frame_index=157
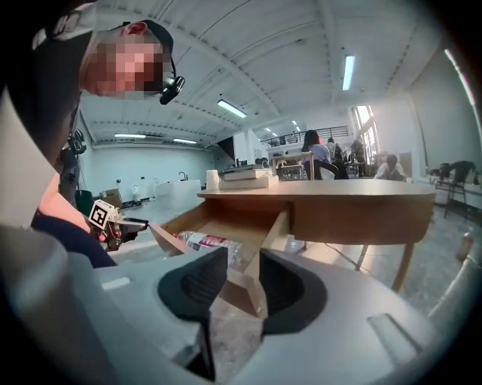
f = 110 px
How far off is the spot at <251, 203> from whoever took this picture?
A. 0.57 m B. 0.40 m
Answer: B
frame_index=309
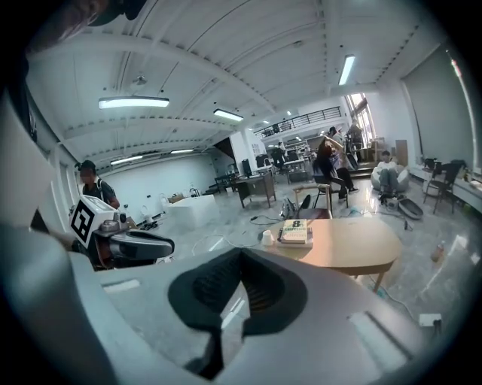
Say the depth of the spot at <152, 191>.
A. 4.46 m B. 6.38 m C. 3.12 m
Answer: A
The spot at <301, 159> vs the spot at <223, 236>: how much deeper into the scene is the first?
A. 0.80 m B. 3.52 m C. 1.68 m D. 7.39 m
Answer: C
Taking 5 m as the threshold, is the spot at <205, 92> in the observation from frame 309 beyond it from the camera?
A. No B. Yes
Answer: A
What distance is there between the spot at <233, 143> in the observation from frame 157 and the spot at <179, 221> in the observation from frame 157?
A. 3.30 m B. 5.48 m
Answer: B
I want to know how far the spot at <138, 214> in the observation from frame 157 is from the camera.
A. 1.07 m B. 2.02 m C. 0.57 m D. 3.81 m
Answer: B
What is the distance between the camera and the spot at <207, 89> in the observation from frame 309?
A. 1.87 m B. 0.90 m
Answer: A
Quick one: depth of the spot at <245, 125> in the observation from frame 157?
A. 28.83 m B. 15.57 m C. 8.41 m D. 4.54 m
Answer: D
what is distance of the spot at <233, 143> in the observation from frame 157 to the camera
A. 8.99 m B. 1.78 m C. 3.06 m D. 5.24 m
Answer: D
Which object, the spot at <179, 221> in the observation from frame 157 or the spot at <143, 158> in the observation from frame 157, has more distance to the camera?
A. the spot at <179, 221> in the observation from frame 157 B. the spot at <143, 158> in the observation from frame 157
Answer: B
